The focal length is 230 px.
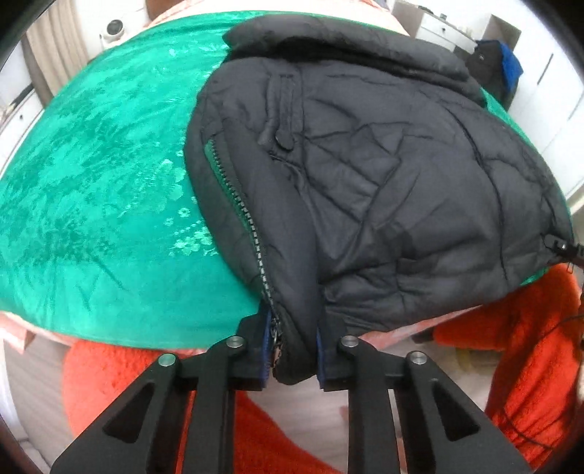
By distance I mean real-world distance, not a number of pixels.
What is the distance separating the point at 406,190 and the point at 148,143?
244mm

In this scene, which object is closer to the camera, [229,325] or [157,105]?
[229,325]

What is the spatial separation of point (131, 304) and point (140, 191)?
0.097 m

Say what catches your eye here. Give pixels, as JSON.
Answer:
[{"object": "green patterned cloth", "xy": [91, 201]}, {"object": "black padded jacket", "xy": [365, 164]}]

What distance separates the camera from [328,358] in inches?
2.89

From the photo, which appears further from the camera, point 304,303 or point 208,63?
point 208,63

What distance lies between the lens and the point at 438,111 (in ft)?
0.565

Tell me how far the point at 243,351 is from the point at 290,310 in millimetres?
29

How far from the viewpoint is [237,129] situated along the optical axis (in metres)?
0.135

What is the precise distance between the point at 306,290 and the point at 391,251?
0.065 metres

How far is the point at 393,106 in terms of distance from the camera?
0.559ft

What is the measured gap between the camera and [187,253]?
0.467ft

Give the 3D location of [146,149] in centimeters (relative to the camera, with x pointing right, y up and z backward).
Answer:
(-14.8, 9.8, -18.5)

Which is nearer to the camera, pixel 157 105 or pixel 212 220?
pixel 212 220

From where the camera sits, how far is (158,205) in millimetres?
157

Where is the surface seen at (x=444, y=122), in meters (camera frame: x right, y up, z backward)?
(0.155, 0.123, -0.165)

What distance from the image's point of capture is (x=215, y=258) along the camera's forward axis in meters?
0.143

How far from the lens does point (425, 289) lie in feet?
0.431
